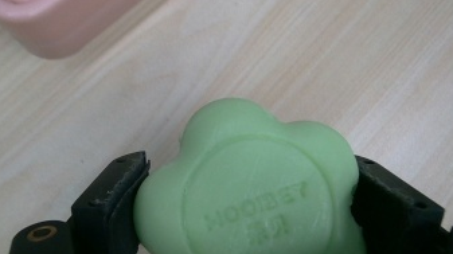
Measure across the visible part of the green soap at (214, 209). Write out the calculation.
True span ≈ 5.8 cm
Edge pixels: (134, 217), (351, 196)
Apparent span = √((351 − 134)² + (217 − 196)²) = 218 px
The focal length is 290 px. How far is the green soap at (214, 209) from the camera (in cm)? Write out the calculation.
Distance = focal length × true span / apparent span = 290 × 5.8 / 218 = 7.7 cm
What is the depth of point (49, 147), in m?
0.145
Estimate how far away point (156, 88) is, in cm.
15.2
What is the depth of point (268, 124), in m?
0.077
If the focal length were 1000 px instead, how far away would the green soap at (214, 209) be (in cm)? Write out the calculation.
Distance = focal length × true span / apparent span = 1000 × 5.8 / 218 = 26.6 cm
